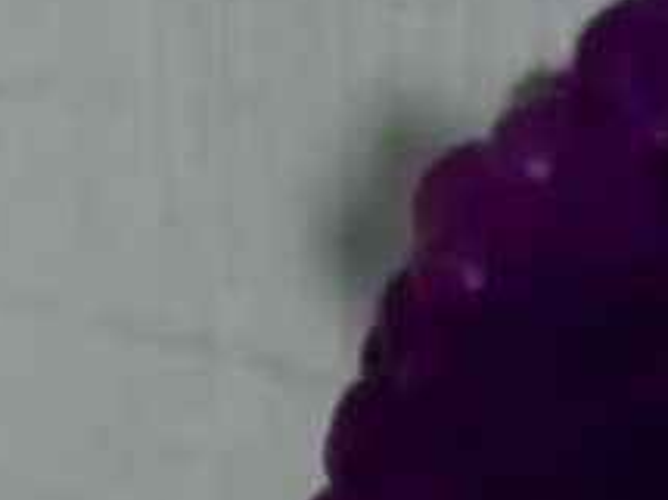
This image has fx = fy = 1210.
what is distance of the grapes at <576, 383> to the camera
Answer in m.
0.149 metres
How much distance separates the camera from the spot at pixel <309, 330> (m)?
0.245 metres
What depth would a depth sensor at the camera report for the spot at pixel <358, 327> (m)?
0.236 metres
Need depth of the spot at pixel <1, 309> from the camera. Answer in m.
0.318 metres
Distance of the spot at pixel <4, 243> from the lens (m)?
0.311 metres
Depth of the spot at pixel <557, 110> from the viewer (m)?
0.144 metres
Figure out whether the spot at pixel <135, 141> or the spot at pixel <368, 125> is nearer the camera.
The spot at pixel <368, 125>
